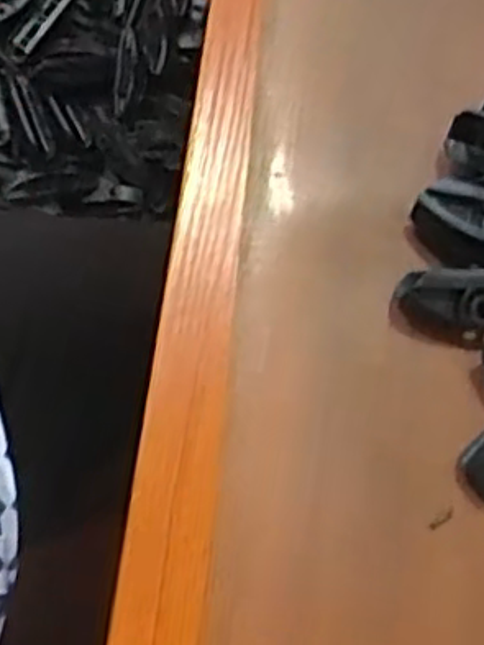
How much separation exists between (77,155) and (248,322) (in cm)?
41.1

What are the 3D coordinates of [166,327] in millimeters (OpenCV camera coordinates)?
(-28, 2, 354)

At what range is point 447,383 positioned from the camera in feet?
1.175

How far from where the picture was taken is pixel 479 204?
350mm

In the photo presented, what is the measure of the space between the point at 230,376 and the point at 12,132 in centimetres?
44.8

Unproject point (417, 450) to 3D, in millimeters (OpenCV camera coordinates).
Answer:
(62, 45, 351)

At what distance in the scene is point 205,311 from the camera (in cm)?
35.5

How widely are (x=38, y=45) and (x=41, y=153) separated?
0.293ft

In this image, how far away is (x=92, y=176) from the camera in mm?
732

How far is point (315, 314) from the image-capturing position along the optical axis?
1.182ft

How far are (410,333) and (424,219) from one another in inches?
1.67

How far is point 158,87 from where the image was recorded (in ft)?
2.488

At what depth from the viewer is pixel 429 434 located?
35.3 centimetres

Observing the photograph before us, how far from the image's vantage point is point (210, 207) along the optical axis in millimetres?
361

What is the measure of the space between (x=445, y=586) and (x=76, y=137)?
490mm

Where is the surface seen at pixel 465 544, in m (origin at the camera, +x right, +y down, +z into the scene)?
(0.077, 0.077, 0.345)

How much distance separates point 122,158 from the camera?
0.741 m
